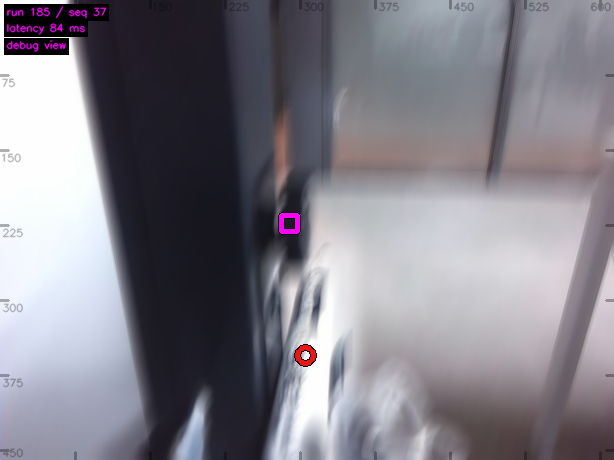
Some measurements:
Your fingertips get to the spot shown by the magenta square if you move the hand 0.4 centimetres to the right, 3.4 centimetres up and 1.7 centimetres forward.
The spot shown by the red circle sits 2.5 centimetres from the gripper's fingertips.
